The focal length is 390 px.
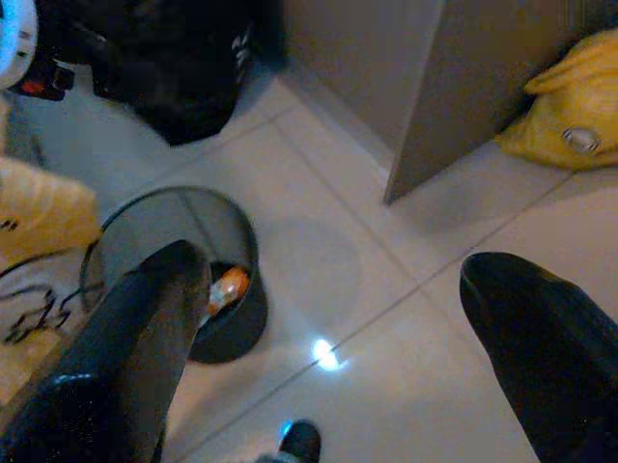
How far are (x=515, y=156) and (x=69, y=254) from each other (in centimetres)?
91.9

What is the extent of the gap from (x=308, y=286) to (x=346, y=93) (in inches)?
17.42

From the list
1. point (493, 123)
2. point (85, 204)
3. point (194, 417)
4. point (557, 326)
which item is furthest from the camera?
point (493, 123)

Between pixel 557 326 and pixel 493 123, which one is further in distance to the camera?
pixel 493 123

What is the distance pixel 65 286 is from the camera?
555 mm

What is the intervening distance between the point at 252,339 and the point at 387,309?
0.889ft

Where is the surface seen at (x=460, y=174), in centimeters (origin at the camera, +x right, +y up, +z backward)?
(35.0, 12.3, -90.4)

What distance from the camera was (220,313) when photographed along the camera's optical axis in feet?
2.497

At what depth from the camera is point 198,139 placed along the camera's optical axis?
3.173 ft

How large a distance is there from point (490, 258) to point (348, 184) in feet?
2.675

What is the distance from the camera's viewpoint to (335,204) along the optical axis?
88.1 centimetres

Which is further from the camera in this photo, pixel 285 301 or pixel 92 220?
pixel 285 301

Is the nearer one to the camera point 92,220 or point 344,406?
point 92,220

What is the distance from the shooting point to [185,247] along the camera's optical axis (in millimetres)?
99

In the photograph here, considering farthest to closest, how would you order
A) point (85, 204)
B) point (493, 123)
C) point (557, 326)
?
point (493, 123)
point (85, 204)
point (557, 326)

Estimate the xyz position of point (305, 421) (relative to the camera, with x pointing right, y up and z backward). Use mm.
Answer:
(-6, -343, -690)

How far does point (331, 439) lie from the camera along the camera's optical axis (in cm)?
67.9

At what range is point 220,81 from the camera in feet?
3.028

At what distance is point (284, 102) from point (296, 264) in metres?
0.440

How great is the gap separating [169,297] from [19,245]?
1.697 feet

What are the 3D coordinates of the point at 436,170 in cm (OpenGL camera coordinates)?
(29.2, 13.0, -89.2)

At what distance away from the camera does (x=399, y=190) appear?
854 millimetres

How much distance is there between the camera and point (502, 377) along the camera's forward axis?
0.085m
